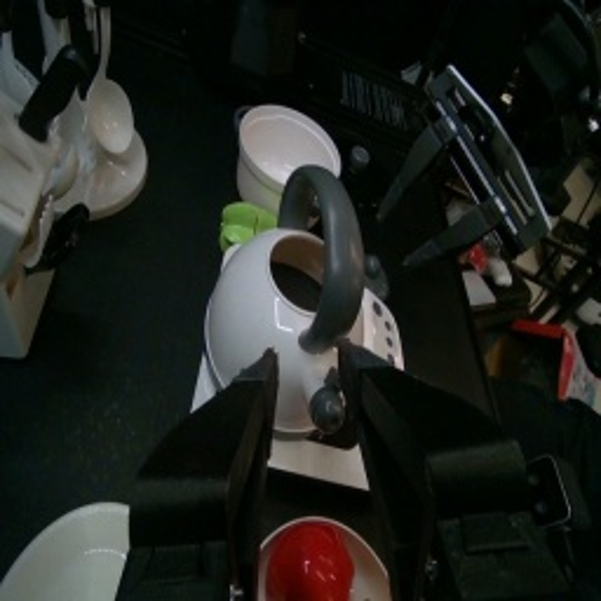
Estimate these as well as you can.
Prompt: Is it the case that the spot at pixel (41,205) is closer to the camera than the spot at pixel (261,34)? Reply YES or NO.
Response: YES.

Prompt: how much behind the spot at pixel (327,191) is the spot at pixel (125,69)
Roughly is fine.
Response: About 25cm.

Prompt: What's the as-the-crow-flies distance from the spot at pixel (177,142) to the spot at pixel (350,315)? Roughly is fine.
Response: About 32cm.

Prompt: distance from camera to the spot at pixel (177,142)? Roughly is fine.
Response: About 43cm.

